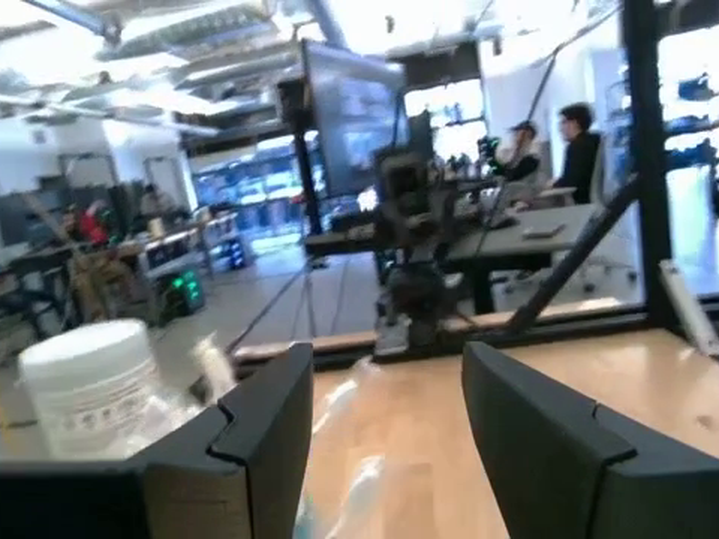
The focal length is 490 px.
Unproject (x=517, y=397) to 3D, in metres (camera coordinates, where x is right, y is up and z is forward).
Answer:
(0.026, -0.021, 0.080)

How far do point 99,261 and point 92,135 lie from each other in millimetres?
1573

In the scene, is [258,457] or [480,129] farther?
[480,129]

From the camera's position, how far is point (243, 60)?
533.0 centimetres

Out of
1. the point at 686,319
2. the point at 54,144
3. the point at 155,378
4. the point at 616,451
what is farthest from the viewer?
the point at 54,144

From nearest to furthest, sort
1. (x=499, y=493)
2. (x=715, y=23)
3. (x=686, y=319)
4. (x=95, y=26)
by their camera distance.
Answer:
(x=499, y=493) < (x=686, y=319) < (x=95, y=26) < (x=715, y=23)

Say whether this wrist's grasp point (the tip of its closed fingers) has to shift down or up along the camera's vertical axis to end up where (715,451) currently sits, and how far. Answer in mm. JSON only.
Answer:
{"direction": "down", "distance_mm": 150}

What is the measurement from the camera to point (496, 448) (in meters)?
0.089

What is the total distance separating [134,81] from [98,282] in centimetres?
230.7

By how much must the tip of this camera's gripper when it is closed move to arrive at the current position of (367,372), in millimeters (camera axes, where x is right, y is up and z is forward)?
(6, -144, 666)

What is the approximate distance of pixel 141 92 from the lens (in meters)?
5.342

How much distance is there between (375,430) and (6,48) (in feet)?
17.665

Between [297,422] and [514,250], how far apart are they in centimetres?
118.0

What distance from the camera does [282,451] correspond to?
2.98 inches

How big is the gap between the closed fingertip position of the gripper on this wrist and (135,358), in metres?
0.378

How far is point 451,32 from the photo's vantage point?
5120 millimetres

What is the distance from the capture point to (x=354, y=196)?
1.472 metres

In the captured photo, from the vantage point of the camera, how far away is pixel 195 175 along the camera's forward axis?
18.124 feet

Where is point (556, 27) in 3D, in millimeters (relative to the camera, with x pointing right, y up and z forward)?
(2020, 2488, 5058)

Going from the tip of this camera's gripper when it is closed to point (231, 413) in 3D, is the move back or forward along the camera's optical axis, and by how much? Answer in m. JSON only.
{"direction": "back", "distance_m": 0.039}

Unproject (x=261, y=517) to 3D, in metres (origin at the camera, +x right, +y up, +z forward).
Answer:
(-0.014, -0.034, 0.066)

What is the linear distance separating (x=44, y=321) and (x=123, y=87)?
8.701 ft

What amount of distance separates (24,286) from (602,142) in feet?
17.018

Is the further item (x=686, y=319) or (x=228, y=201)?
(x=228, y=201)

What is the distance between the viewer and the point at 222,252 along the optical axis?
5562 millimetres

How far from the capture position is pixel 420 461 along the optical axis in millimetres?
519

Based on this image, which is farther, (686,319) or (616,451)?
(686,319)
